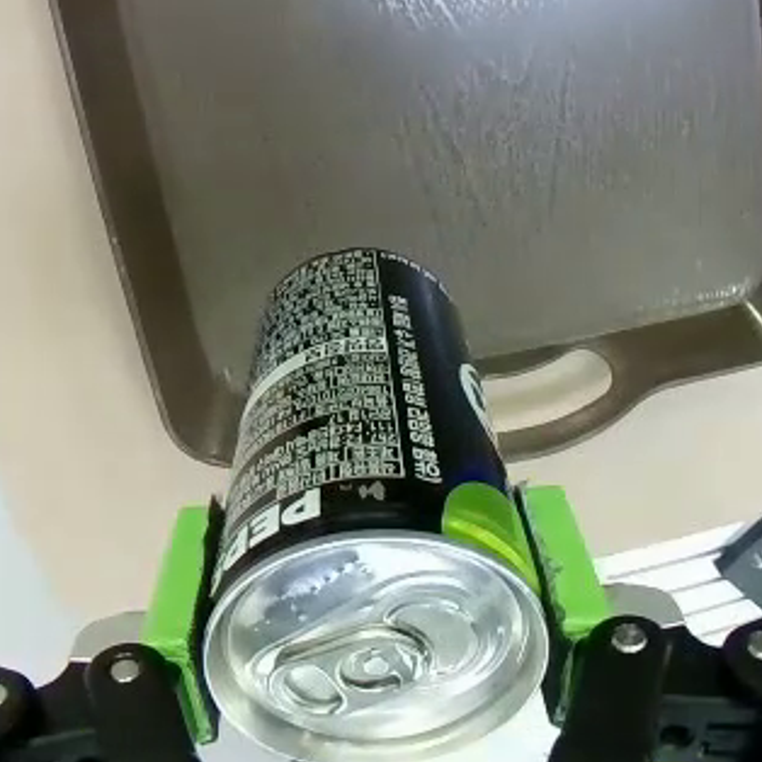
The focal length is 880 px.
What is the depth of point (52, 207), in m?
0.344
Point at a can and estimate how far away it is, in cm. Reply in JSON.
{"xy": [377, 629], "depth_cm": 10.8}
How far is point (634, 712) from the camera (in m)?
0.092
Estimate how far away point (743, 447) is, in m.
0.397
